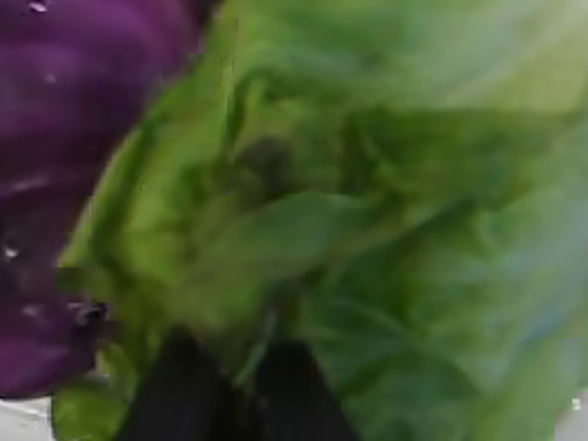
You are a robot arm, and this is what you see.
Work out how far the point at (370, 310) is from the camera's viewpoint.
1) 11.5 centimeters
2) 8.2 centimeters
1) 11.5 centimeters
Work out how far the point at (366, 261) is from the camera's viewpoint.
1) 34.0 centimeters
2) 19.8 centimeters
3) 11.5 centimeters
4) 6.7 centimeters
3) 11.5 centimeters
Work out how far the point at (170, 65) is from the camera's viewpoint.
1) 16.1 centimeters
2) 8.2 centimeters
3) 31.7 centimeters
1) 16.1 centimeters
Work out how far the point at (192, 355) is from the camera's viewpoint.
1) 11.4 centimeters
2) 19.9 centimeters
1) 11.4 centimeters
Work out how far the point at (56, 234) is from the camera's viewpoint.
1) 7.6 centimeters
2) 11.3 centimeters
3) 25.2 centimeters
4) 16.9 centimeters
4) 16.9 centimeters
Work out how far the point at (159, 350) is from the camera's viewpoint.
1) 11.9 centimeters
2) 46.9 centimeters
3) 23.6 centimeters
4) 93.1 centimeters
1) 11.9 centimeters
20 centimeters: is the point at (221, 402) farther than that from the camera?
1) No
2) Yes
1) No
